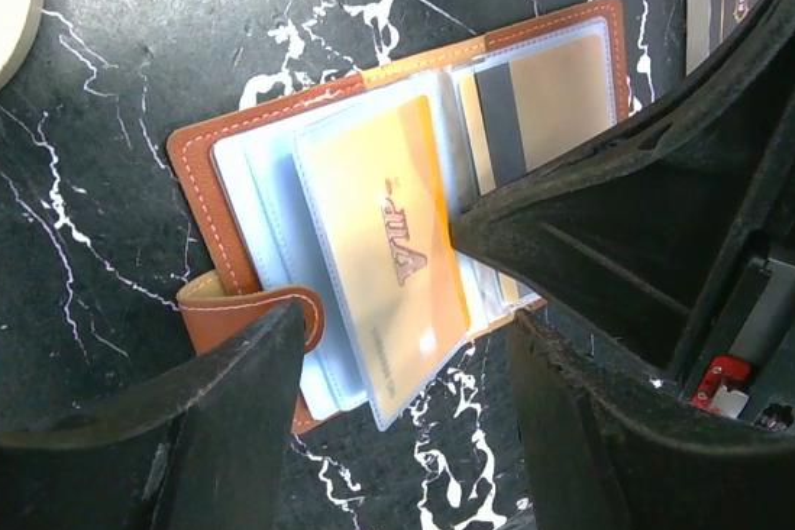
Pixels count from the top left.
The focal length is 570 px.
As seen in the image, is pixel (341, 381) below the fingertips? Yes
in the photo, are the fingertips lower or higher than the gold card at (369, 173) Lower
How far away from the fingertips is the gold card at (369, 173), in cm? About 4.4 cm
